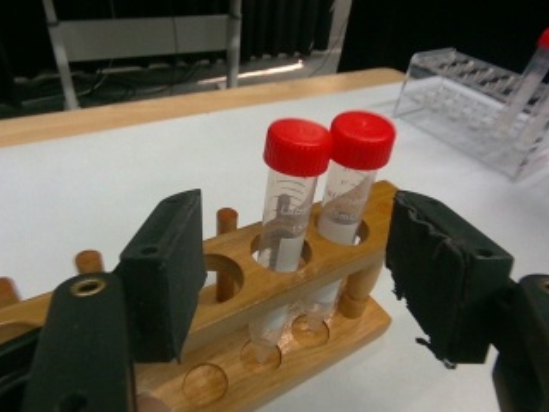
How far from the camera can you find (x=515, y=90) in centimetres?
35.1

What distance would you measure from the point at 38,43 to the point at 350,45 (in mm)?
1507

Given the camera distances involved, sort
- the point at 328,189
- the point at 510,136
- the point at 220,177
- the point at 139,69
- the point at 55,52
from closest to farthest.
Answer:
the point at 328,189, the point at 220,177, the point at 510,136, the point at 55,52, the point at 139,69

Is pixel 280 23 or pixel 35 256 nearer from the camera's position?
pixel 35 256

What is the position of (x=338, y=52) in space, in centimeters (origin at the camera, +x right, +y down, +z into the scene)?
(46.0, -110.8, 269.9)

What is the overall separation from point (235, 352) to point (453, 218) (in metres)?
0.131

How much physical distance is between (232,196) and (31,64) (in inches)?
80.76

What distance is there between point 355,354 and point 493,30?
3.632 feet

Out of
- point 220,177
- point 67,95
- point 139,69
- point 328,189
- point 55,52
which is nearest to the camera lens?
point 328,189

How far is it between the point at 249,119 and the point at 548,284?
1.200 ft

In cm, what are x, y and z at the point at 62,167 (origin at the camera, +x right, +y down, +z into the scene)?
(-17.7, -3.2, 30.3)

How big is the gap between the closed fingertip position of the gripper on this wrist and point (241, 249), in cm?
3.0

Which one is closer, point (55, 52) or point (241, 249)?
point (241, 249)

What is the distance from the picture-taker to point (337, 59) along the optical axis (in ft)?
8.598

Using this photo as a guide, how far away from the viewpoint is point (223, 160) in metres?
0.339

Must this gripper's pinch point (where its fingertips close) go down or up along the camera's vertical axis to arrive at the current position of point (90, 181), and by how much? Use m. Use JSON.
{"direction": "up", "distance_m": 0.028}

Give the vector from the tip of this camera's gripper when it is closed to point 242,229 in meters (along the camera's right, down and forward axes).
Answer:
(-0.018, 0.001, 0.032)

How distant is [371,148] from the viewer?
11.6 centimetres

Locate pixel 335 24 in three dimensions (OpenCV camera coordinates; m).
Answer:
(0.420, -1.259, 2.598)

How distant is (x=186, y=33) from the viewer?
163.6cm

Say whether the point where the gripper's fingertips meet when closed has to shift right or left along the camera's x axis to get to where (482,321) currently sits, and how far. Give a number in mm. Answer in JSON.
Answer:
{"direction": "right", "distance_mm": 35}

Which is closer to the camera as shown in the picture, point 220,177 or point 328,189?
point 328,189

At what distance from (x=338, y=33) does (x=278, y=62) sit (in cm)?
55.9

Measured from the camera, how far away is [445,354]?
0.253ft

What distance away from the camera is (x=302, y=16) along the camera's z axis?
2350mm

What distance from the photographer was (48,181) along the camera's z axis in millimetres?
287

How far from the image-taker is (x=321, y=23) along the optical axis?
2.460 meters
